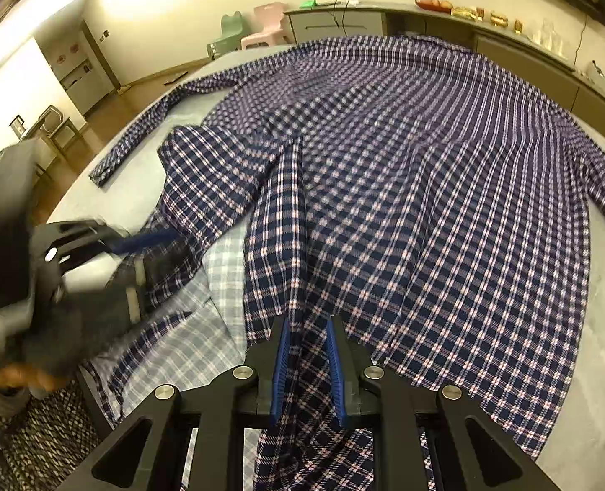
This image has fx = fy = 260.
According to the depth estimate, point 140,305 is 0.206 m from the camera.
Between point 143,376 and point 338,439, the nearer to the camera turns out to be point 338,439.
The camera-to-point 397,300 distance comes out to 0.175 m.
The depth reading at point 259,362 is 0.084 m.
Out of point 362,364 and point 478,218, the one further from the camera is point 478,218.
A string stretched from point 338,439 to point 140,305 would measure 0.204 m.
